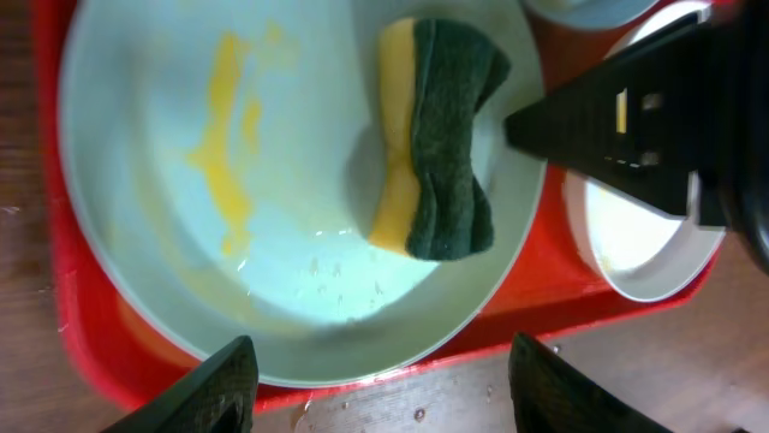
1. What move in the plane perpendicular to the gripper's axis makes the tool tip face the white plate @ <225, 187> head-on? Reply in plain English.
0.06 metres to the left and 0.02 metres up to line up with the white plate @ <225, 187>.
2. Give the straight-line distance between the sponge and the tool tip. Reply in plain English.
Roughly 0.11 metres.
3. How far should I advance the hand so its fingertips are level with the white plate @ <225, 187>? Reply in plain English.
Close to 0.07 metres.
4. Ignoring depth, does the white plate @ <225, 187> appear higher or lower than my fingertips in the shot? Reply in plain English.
The white plate @ <225, 187> is higher in the shot.
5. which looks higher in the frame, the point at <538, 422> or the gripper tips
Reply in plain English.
In the frame, the gripper tips appear higher than the point at <538, 422>.
